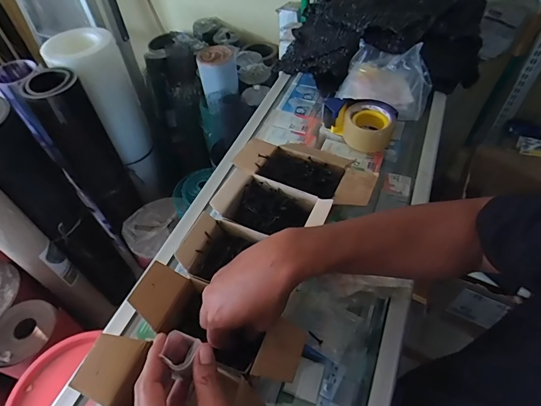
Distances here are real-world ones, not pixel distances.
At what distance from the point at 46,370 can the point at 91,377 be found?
0.57 m

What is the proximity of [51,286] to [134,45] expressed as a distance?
1105 millimetres

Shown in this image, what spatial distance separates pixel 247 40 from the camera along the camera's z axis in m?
1.50

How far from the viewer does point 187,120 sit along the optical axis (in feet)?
4.85

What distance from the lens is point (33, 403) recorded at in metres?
0.78

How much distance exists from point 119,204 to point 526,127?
1.55 meters

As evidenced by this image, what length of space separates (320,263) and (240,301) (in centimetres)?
8.8

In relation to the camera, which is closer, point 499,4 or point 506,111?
point 499,4

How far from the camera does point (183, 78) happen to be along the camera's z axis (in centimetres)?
132.8

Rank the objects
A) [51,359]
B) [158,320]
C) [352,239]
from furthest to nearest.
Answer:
1. [51,359]
2. [158,320]
3. [352,239]

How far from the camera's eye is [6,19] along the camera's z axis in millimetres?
1948

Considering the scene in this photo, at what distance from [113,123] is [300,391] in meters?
1.22

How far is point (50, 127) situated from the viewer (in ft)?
3.79

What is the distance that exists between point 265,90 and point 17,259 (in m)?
0.94

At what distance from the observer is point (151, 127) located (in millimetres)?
1495

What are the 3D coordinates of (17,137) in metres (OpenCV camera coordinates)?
(-0.755, -0.197, 1.060)

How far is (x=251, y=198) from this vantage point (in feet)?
1.77

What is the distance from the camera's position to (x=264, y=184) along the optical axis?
1.834 ft

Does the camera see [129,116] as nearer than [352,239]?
No

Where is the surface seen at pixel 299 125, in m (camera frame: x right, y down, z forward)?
(0.065, -0.171, 0.784)

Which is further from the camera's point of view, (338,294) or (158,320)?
(338,294)

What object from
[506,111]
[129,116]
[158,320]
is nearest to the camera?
[158,320]

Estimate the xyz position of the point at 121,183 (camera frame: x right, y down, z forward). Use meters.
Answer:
(-0.579, -0.076, 1.382)
